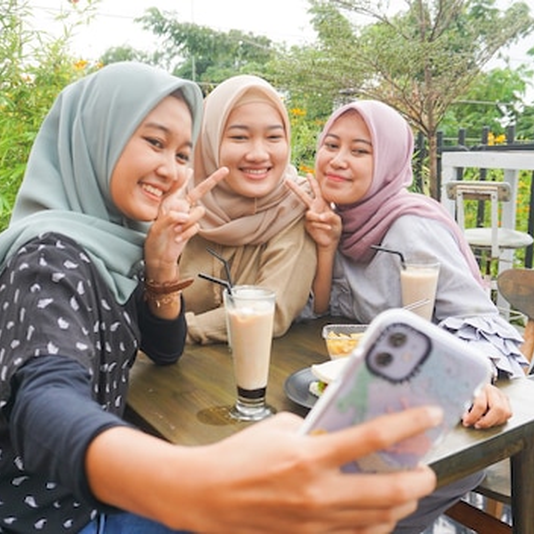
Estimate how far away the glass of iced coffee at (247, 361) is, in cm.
128.9
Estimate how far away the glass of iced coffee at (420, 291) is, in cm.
166.9
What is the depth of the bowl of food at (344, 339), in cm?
150.9
